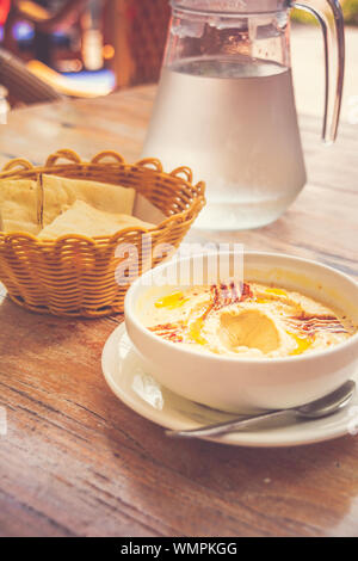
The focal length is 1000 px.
The spoon handle at pixel (227, 425) is at a depth of 0.545 m.
From the viewpoint of this photo, the cream colored bread at pixel (90, 222) is 0.729 m away.
Of the spot at (215, 86) and the spot at (297, 406), the one farther from the camera is the spot at (215, 86).
The spoon handle at pixel (227, 425) lies at a distance from the cream colored bread at pixel (90, 222) of about 0.239 m.
Of the spot at (246, 464) and the water in pitcher at pixel (230, 136), nearest the camera position is the spot at (246, 464).
The camera is separated from the spot at (78, 190) by 0.773 m.
